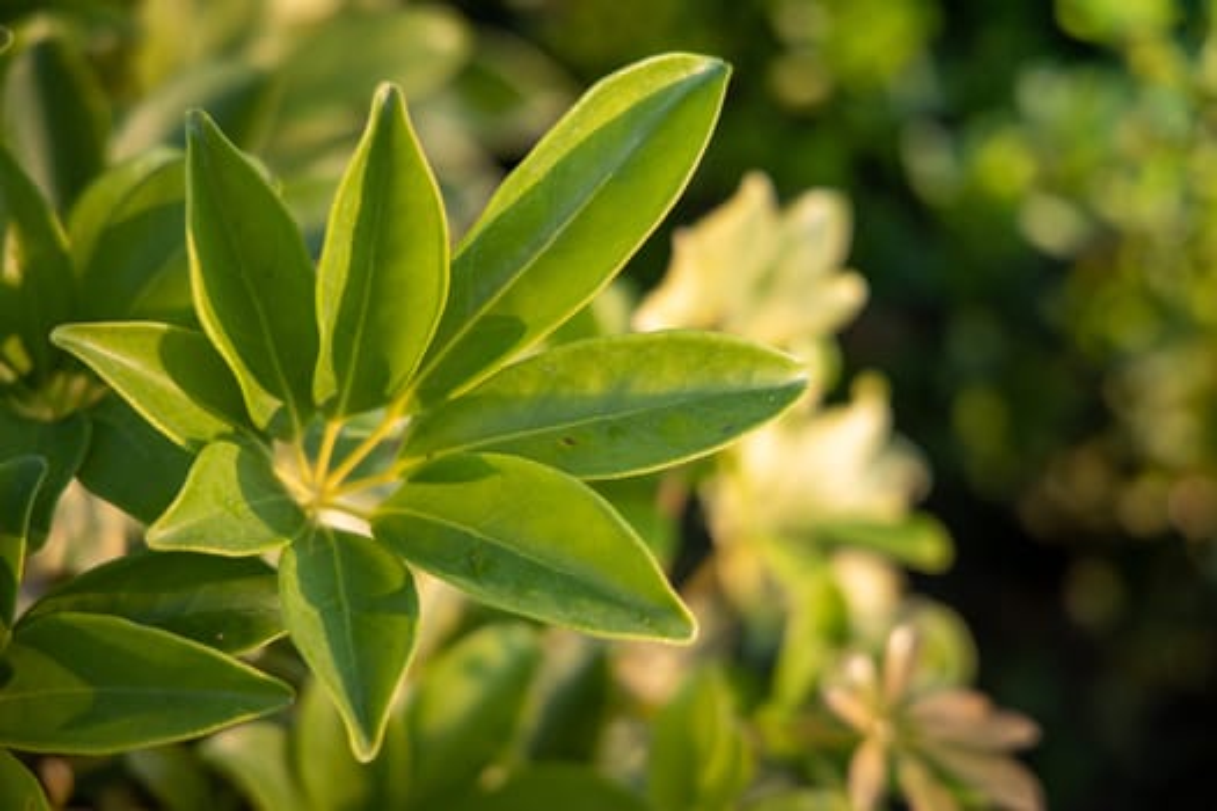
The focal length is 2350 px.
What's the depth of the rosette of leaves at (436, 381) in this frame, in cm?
51.3 cm

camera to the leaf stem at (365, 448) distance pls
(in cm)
52.1 cm

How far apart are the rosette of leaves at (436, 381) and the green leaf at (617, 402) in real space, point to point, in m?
0.041 m

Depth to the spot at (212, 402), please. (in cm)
50.1 cm

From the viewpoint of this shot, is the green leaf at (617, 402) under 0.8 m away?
Yep

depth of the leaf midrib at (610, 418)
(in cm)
50.1 cm

